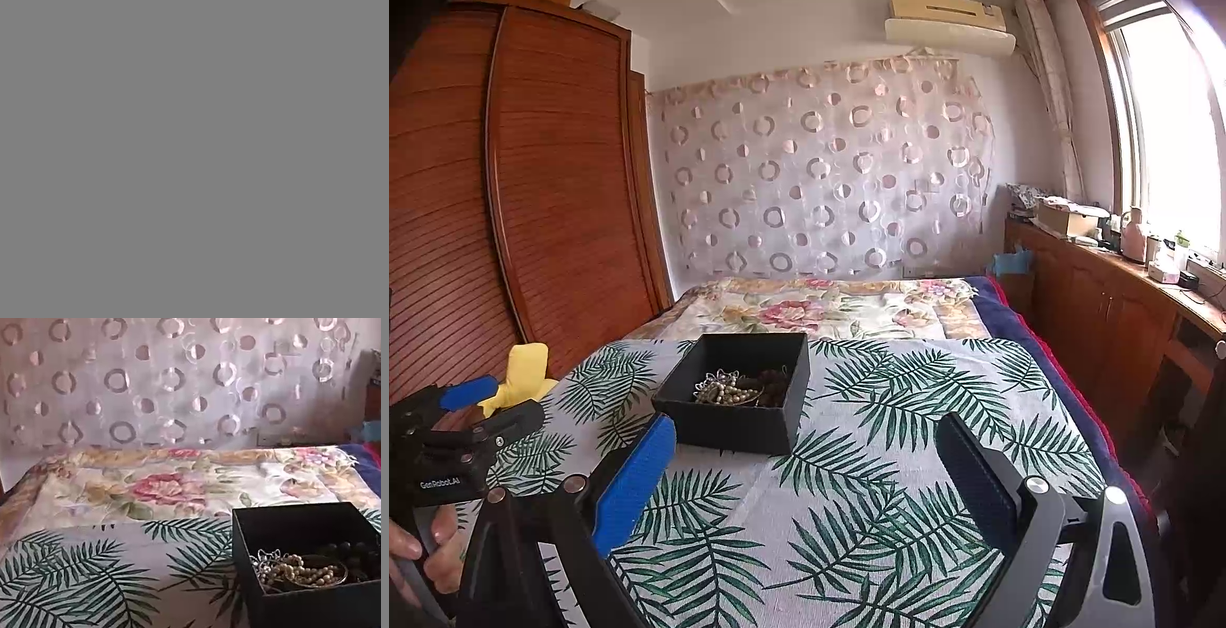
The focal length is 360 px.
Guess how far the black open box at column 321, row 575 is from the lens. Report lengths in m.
about 0.3 metres
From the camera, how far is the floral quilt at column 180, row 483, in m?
about 1.3 metres
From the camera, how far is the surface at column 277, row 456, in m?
about 1.4 metres
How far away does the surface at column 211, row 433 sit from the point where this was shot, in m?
about 2.2 metres
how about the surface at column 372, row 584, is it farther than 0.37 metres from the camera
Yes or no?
no
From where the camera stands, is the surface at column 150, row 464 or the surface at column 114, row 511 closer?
the surface at column 114, row 511
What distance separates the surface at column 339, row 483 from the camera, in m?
about 1.2 metres
